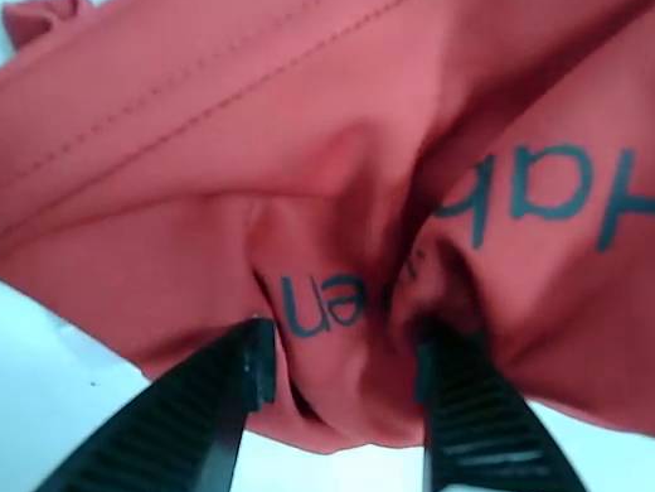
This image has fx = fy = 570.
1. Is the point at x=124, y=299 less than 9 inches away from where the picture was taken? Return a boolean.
True
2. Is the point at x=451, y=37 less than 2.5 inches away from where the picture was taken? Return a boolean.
False
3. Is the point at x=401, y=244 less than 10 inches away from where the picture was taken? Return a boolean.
True
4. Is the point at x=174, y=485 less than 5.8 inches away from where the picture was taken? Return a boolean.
True
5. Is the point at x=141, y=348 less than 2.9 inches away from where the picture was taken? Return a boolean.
False
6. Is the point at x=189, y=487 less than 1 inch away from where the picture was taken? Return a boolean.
False
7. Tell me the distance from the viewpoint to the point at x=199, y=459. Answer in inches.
3.5 inches
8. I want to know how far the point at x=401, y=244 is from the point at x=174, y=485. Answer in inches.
3.0 inches
